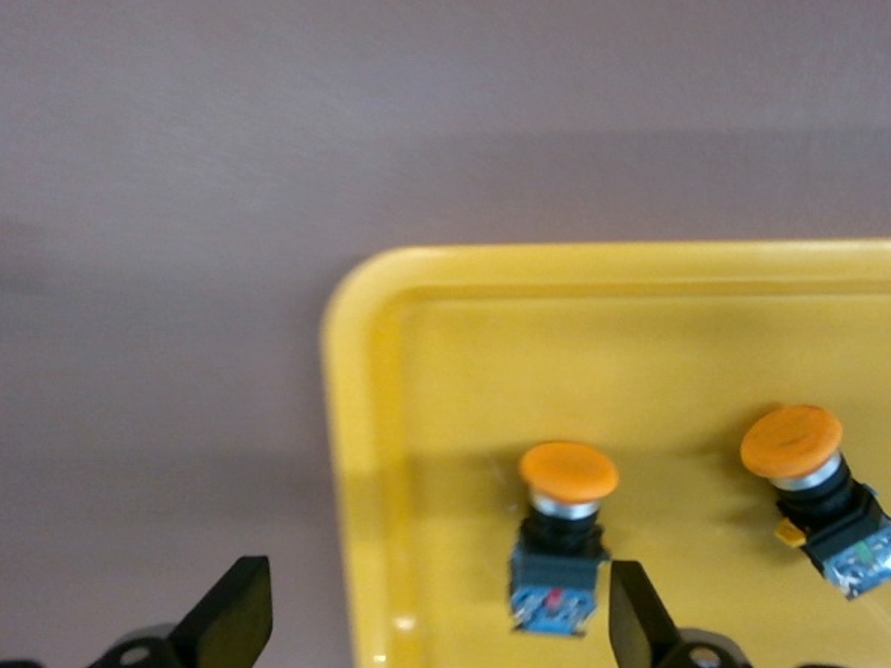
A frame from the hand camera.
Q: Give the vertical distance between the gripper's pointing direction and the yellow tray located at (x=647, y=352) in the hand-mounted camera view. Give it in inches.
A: up by 2.1 in
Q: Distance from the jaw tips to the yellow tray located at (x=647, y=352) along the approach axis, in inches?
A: 3.8 in
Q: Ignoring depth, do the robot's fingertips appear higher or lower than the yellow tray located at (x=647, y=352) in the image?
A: lower
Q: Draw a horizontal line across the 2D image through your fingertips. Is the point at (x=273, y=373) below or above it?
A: above
